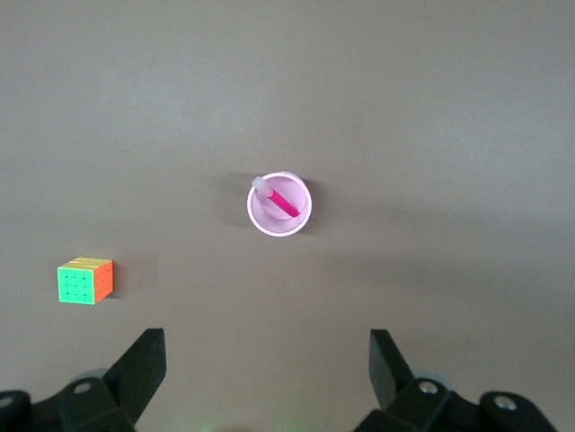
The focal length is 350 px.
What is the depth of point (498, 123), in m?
0.548
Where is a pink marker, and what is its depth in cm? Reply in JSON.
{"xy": [266, 191], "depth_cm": 48.3}
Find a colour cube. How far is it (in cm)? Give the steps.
Position in the image: (84, 278)
Endpoints: (85, 256), (85, 303)
Span in the image = 303 - 256 = 47 px
Actual span ≈ 8.2 cm
Distance from the camera = focal length × actual span / span in the image = 350 × 8.2 / 47 = 61.1 cm
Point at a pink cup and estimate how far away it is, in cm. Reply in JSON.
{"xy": [270, 220], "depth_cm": 55.7}
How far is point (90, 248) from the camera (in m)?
0.609
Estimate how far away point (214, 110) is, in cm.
55.9
